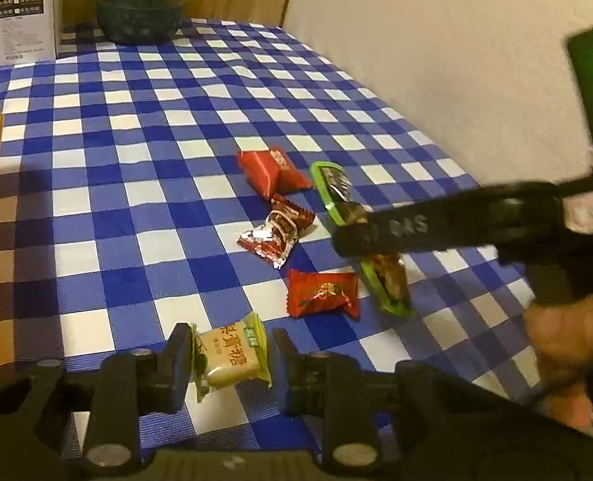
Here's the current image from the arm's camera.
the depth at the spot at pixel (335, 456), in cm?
~6.3 cm
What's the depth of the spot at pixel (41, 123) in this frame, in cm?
~32.0 cm
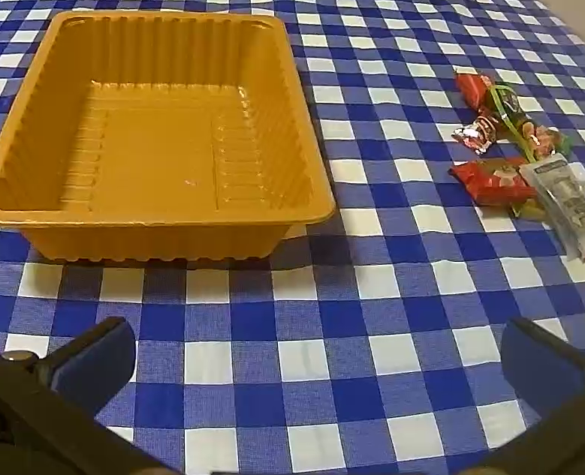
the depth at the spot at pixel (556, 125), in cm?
~52.0 cm
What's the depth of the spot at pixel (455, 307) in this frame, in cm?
~35.5 cm
